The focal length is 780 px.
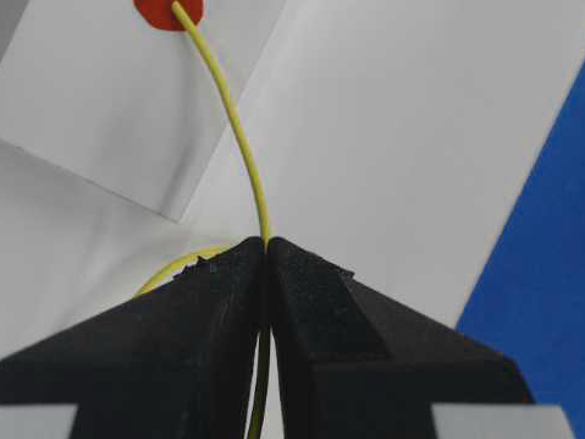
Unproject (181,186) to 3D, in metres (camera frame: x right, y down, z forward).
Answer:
(-0.028, -0.008, 0.193)

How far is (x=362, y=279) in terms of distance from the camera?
0.223m

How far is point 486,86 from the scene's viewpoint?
0.733 ft

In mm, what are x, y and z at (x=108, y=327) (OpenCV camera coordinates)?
(-21, 12, 89)

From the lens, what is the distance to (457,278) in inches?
8.96

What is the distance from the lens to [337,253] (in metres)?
0.220

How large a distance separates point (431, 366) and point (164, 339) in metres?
0.029

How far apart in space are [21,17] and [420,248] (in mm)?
125

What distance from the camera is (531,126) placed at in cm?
22.7

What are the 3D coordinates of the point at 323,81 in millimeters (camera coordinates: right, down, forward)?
(8, -38, 214)

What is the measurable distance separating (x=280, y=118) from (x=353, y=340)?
13.0 cm

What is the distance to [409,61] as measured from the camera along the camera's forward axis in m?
0.218

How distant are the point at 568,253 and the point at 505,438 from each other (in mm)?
190

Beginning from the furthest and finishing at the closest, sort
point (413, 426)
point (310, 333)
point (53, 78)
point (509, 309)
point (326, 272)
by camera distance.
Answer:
point (509, 309) > point (53, 78) > point (326, 272) > point (310, 333) > point (413, 426)

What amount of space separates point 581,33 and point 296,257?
0.134 metres

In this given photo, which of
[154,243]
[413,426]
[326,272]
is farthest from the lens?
[154,243]

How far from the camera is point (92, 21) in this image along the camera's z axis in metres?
0.184

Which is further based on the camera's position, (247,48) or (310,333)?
(247,48)

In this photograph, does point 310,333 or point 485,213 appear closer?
point 310,333

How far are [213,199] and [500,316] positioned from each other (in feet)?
0.322

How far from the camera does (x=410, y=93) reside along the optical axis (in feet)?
0.720

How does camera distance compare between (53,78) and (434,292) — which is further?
(434,292)

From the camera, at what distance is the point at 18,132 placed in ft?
0.602
